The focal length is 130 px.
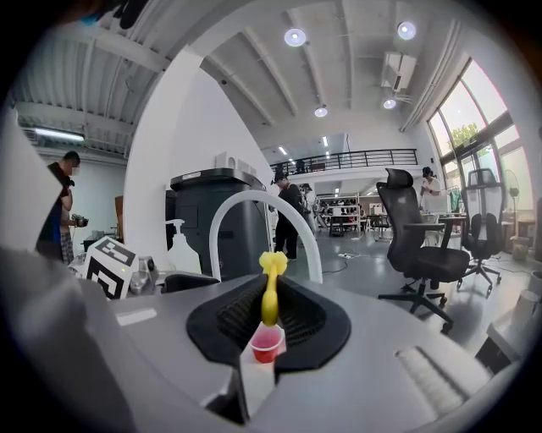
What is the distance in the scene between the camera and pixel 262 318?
0.289ft

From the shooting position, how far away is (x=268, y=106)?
15.138 ft

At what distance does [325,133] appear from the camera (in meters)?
4.759

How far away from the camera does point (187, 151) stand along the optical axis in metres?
1.499

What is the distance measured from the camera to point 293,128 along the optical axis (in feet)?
17.115

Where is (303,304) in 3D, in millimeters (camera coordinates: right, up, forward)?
(18, -58, 68)

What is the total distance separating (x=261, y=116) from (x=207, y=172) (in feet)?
20.696

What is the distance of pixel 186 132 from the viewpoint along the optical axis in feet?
4.699

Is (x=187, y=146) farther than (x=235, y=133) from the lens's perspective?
No

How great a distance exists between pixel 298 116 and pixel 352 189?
13.597 ft

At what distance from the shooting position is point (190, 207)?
62.8 centimetres

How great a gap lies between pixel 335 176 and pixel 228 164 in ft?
14.523

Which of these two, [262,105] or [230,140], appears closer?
[230,140]

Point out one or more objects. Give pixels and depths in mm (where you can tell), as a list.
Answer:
- brush (269, 292): 94 mm
- cup (266, 342)

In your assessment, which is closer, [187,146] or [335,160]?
[187,146]

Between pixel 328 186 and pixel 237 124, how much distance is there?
452.5 cm

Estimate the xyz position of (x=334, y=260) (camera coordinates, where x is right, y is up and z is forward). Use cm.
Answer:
(102.7, -84.5, 199.0)

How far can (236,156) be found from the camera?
2451 millimetres
